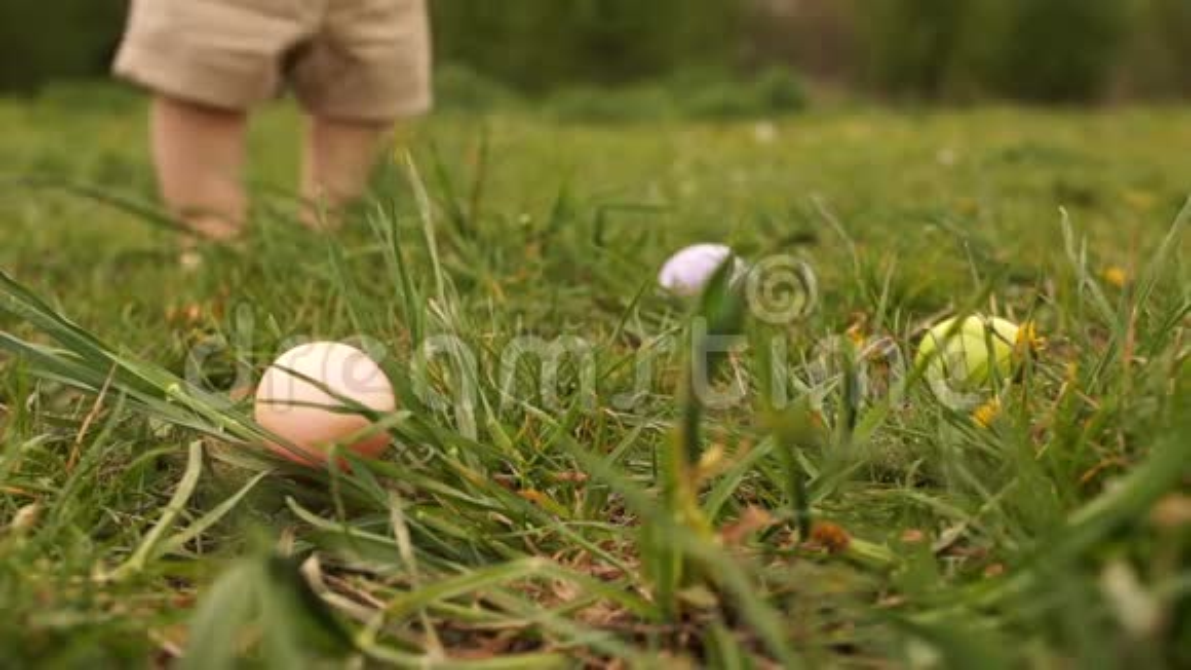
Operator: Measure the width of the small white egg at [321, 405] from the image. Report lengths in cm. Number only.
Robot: 4.6
